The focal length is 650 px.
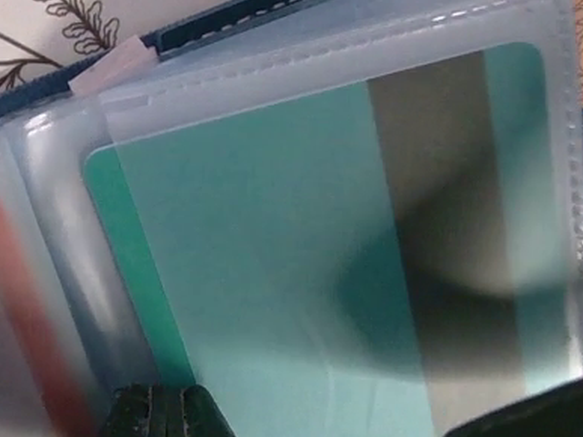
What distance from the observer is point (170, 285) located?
0.280 feet

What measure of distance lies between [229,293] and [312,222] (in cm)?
1.5

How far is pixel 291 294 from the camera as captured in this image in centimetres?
8.8

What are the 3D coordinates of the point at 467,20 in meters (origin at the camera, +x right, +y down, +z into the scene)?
(0.019, -0.021, 0.075)

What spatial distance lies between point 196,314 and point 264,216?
0.055ft

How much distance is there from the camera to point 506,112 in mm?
79

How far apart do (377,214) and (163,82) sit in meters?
0.031

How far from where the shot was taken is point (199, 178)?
7.9cm

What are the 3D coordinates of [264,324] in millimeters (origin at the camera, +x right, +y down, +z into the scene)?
(-4, 14, 90)

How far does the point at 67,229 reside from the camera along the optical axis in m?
0.079

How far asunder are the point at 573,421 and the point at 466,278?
0.86 inches

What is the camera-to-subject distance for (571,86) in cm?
7.8

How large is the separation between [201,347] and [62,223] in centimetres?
2.6

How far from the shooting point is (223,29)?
0.296ft

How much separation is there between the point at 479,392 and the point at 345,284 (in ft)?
0.087

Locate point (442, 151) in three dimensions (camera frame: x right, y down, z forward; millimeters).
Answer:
(17, -8, 80)

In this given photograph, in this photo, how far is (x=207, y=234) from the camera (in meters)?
0.083

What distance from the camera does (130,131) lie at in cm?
7.6
